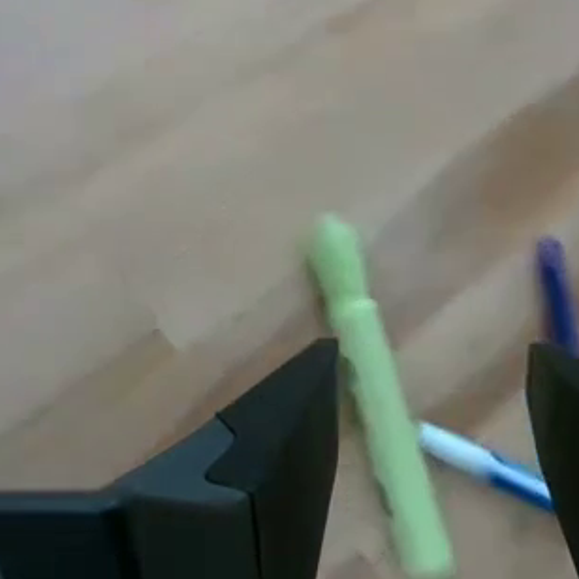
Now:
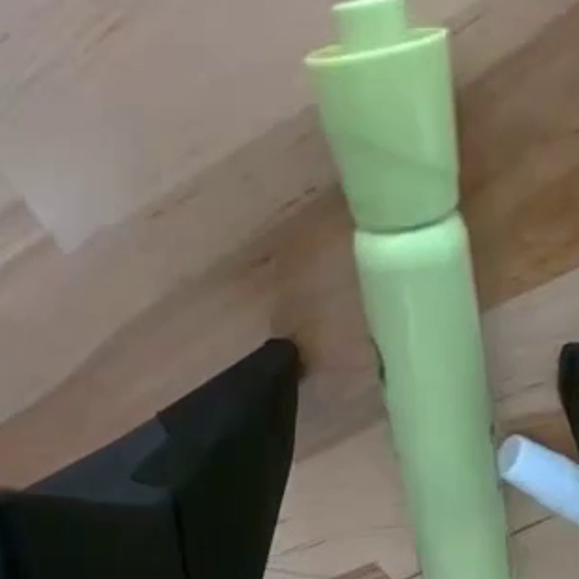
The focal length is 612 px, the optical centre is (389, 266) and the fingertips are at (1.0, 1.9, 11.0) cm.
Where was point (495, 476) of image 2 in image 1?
[418, 446]
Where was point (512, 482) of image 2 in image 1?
[427, 447]
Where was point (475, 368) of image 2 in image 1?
[396, 380]
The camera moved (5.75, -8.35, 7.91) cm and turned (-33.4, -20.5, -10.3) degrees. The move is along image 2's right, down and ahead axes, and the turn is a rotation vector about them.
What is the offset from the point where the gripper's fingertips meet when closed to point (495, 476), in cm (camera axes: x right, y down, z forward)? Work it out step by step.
In image 1: (418, 446)
Lens distortion: small
Corrected for the turn = (418, 446) rotated by (33.4, 20.5, 10.3) degrees = (655, 101)
Parallax in y = 101 - 476 = -375 px
Pixels from centre = 101 - 266 = -165 px
Depth = (focal length · move down - pixels from centre · move ahead) / parallax = (612 · (-8.35) - (-165) · 7.91) / (-375) = (-5110.2 - (-1305.15)) / (-375) = -3805.05 / (-375) = 10.1 cm
Right of the camera = (x - centre x) · depth / focal length = (495 - 389) · 10.1 / 612 = 1.7 cm
Down from the camera = (y - centre y) · depth / focal length = (476 - 266) · 10.1 / 612 = 3.5 cm
From the fingertips = (right, down, depth) - fingertips = (1.7, 3.5, 10.1) - (1.0, 1.9, 11.0) = (0.7, 1.6, -0.9) cm
Would closing now pinch that exact spot? maybe
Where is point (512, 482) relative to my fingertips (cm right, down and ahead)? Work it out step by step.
In image 1: (427, 447)
Lens distortion: small
Corrected for the turn = (427, 447) rotated by (33.4, 20.5, 10.3) degrees = (665, 104)
Parallax in y = 104 - 482 = -378 px
Pixels from centre = 104 - 266 = -162 px
Depth = (focal length · move down - pixels from centre · move ahead) / parallax = (612 · (-8.35) - (-162) · 7.91) / (-378) = (-5110.2 - (-1281.42)) / (-378) = -3828.78 / (-378) = 10.1 cm
Right of the camera = (x - centre x) · depth / focal length = (512 - 389) · 10.1 / 612 = 2.0 cm
Down from the camera = (y - centre y) · depth / focal length = (482 - 266) · 10.1 / 612 = 3.6 cm
From the fingertips = (right, down, depth) - fingertips = (2.0, 3.6, 10.1) - (1.0, 1.9, 11.0) = (1.0, 1.7, -0.9) cm
Would closing now pinch that exact spot? maybe
